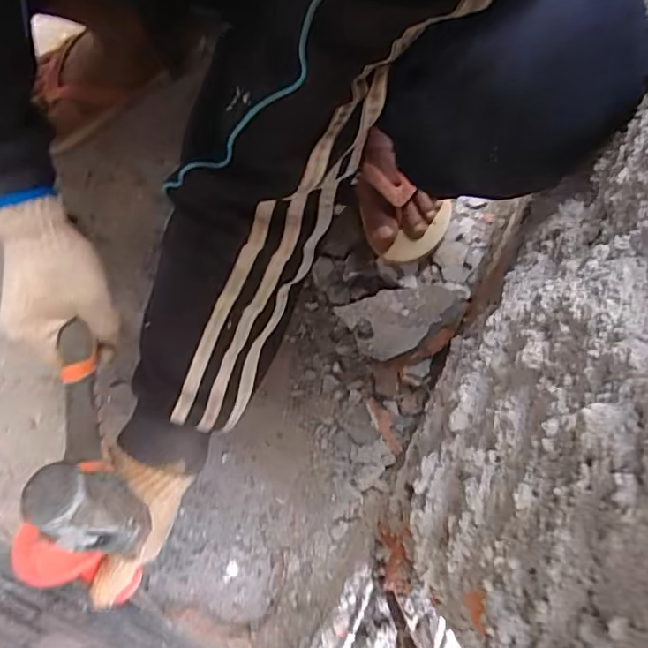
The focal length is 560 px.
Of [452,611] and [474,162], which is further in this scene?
[474,162]

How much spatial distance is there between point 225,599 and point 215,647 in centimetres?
4.0

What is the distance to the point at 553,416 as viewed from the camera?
18.6 centimetres

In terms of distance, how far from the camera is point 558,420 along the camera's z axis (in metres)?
0.182

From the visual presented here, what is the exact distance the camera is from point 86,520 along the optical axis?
330mm

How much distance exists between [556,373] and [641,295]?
43 millimetres

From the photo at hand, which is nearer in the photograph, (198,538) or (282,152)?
(282,152)

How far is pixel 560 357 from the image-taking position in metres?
0.199

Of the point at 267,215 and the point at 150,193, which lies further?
the point at 150,193

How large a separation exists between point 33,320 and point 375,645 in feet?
1.227

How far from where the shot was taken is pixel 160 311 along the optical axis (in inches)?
16.10

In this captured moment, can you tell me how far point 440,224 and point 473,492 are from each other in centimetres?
37.6

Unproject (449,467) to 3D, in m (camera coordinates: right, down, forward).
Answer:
(0.063, 0.072, 0.284)

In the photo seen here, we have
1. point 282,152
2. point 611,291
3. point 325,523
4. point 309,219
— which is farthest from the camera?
point 325,523

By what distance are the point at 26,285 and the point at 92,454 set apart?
131 mm

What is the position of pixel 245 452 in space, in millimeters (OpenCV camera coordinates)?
(-79, 130, 572)

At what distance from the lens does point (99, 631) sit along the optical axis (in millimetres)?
458

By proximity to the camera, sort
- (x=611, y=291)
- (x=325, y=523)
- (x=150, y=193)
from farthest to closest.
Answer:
(x=150, y=193), (x=325, y=523), (x=611, y=291)

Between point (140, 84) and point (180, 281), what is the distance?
0.331m

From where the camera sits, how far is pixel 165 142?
62.4 centimetres

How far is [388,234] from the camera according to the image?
55.5 cm

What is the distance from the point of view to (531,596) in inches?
6.38

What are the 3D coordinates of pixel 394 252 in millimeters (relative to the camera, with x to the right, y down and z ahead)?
(69, -71, 557)
